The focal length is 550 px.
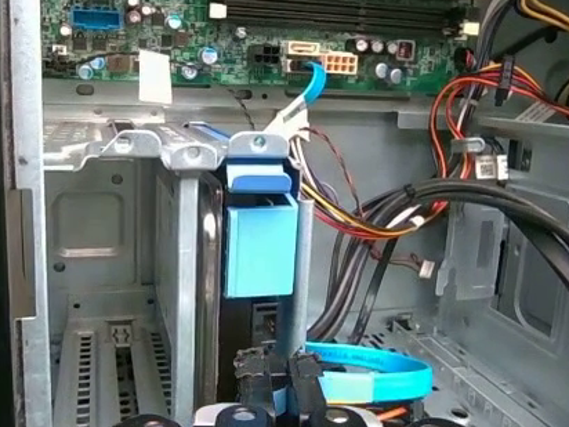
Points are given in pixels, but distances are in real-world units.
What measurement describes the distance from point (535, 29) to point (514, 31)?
0.051 ft

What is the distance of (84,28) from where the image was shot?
256mm

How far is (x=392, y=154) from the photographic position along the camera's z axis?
1.138ft

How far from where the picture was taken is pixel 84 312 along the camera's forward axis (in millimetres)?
307

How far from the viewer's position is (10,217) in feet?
0.400

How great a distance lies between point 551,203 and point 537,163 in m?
0.024

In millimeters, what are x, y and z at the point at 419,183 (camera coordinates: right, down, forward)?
(69, -16, 291)

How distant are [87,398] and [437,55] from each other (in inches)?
10.37

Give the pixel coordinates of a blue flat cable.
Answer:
(399,382)

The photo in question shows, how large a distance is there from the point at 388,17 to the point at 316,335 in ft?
0.580

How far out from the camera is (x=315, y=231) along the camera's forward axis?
1.115 feet

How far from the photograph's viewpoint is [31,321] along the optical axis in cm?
13.4

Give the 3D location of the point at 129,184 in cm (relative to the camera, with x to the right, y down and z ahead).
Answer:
(-8.7, -1.6, 29.9)

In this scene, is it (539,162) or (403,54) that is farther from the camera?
(403,54)

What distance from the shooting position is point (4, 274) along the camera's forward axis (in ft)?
0.404

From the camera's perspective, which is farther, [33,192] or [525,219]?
[525,219]

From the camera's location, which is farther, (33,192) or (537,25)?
(537,25)

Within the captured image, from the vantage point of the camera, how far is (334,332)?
28.1cm
